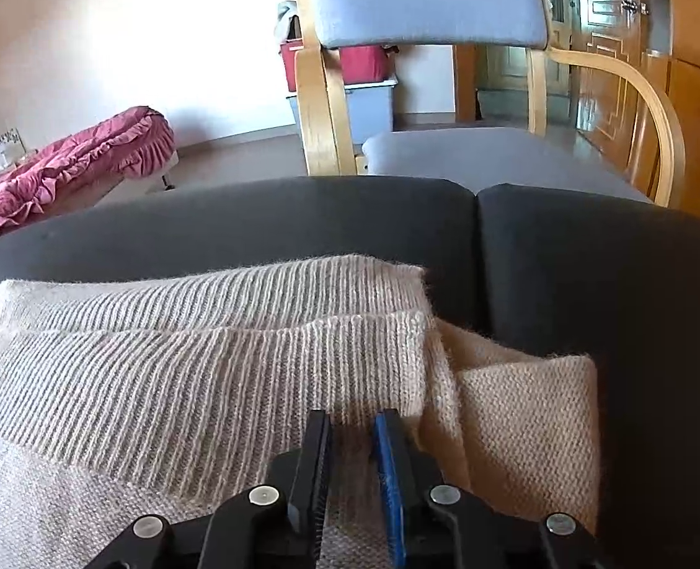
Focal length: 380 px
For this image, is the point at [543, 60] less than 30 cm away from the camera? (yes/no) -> no
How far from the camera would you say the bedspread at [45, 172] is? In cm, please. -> 102.3 cm
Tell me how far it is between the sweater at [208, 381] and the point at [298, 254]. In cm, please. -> 13.6 cm
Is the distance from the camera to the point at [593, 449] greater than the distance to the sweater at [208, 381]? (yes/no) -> no
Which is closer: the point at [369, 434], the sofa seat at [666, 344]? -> the point at [369, 434]
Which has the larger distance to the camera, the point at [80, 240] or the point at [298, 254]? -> the point at [80, 240]
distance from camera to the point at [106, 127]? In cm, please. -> 146.5 cm
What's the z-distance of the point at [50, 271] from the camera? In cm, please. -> 31.2 cm
